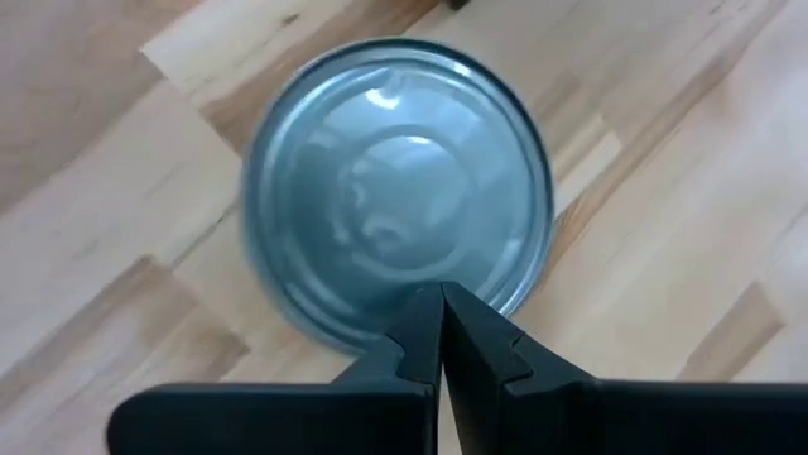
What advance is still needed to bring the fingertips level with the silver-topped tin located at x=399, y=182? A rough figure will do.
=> About 3 cm along the axis.
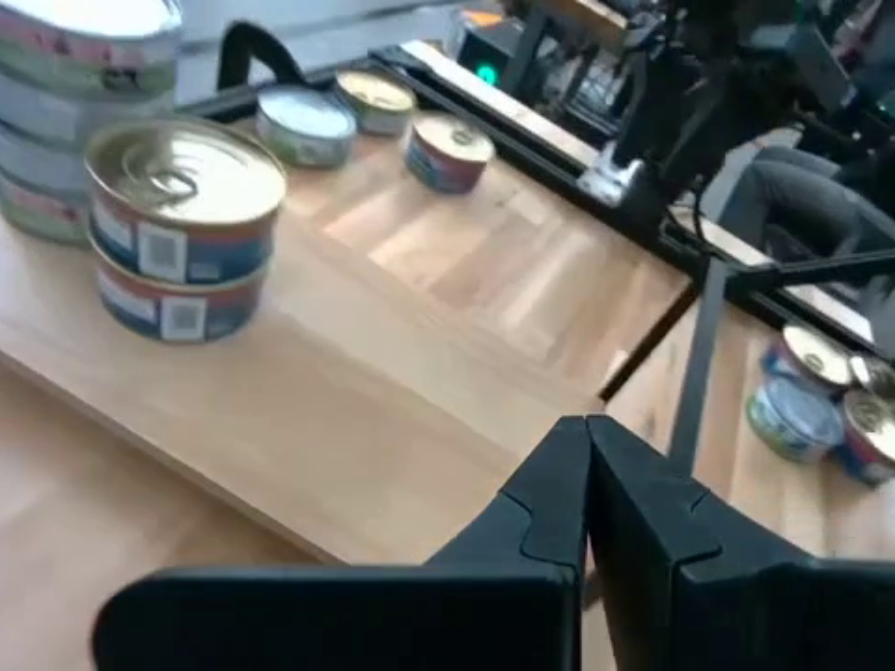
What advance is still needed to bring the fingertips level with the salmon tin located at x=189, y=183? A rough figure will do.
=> About 19 cm along the axis.
